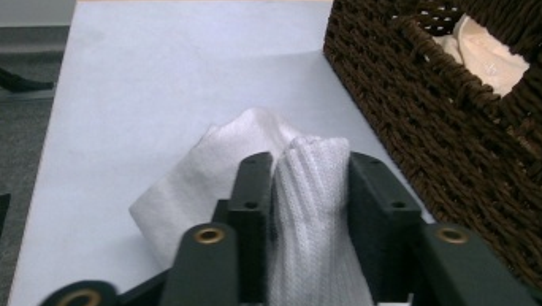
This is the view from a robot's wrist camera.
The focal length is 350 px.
nearer item, the sock seen at <311, 224> vs the spot at <156, 205> = The sock seen at <311, 224>.
the basket seen at <492, 107> observed depth = 15 cm.
the spot at <533, 279>-the spot at <13, 51> closer to camera = The spot at <533, 279>.
3D dist the basket seen at <492, 107> to the sock seen at <311, 224> = 11 cm.
the spot at <156, 205> to the spot at <152, 83> straight line = 14 cm.
depth to the spot at <390, 62> = 21 cm.
